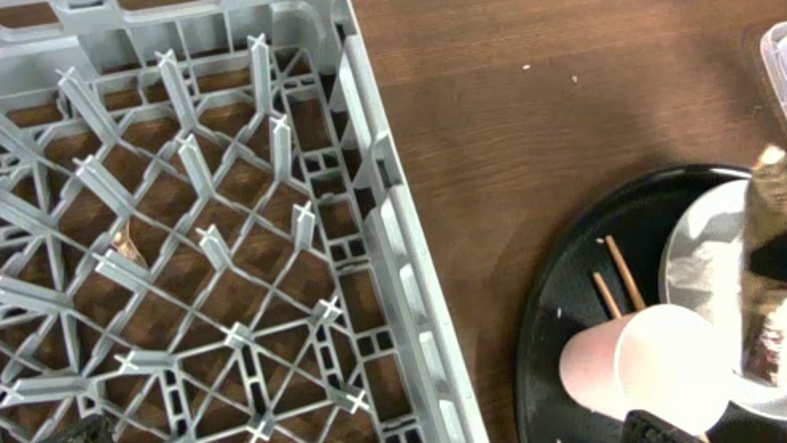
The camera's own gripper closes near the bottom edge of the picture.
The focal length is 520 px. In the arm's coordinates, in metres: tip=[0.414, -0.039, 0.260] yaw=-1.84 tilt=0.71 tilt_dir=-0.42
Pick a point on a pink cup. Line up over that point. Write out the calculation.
Pink cup: at (644, 362)
Going straight down, the gripper lands at: (317, 400)
Offset right in the picture: about 0.186 m
Offset up in the picture: about 0.024 m
Picture right, in the arm's axes = (cos(yaw), sin(yaw)) = (cos(-1.84), sin(-1.84)) = (-0.266, -0.964)
Picture up, in the arm's axes = (-sin(yaw), cos(yaw)) = (0.964, -0.266)
Move = offset right * picture right + offset up * picture up = 0.186 * (-0.266, -0.964) + 0.024 * (0.964, -0.266) = (-0.026, -0.186) m
Target = tip + move = (0.414, -0.039) + (-0.026, -0.186) = (0.388, -0.225) m
Distance to move = sqrt((-0.026)^2 + (-0.186)^2) = 0.188 m
Lined up before the move (within 0.02 m)? 0.188 >= 0.02, so no
